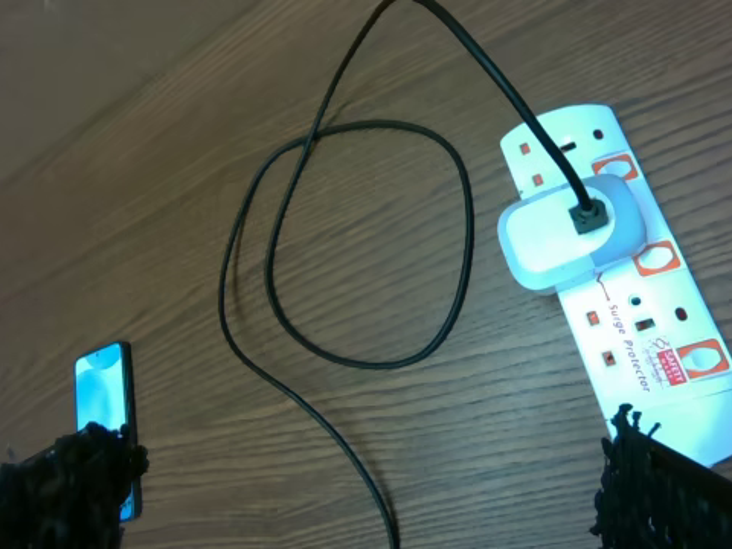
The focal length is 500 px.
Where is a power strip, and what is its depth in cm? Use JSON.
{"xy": [661, 366], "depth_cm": 24.6}
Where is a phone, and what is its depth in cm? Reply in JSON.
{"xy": [102, 368], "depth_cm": 47.6}
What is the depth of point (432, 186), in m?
0.355
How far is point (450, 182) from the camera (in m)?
0.350
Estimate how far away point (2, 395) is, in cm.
57.5
